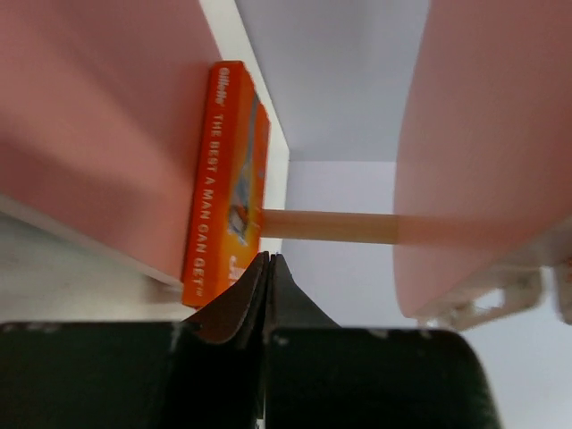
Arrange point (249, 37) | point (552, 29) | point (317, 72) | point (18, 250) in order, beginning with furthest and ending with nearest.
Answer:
point (317, 72) → point (249, 37) → point (18, 250) → point (552, 29)

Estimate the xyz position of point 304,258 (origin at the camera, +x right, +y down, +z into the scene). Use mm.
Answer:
(43, 86, 754)

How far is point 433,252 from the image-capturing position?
18.1 cm

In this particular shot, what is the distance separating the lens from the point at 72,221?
0.137 m

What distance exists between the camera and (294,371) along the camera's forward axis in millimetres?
31

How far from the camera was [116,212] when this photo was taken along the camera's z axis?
16.3 centimetres

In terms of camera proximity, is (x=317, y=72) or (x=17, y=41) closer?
(x=17, y=41)

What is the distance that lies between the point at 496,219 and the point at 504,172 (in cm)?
1.4

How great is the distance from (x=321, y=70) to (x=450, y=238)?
1.378 ft

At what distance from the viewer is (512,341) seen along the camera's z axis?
0.641 meters

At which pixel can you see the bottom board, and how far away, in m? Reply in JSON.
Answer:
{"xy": [99, 134], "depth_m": 0.150}

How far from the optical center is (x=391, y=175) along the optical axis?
0.759 m

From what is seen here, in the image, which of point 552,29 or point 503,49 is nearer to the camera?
point 552,29

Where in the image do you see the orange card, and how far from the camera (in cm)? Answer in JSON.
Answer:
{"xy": [225, 179], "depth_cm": 23.6}

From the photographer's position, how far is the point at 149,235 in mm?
190

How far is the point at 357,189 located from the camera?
76.8cm

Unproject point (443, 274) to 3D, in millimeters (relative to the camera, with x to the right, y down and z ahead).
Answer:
(73, 26, 159)

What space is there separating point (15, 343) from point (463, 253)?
0.453 ft

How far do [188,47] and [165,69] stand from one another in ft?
0.114
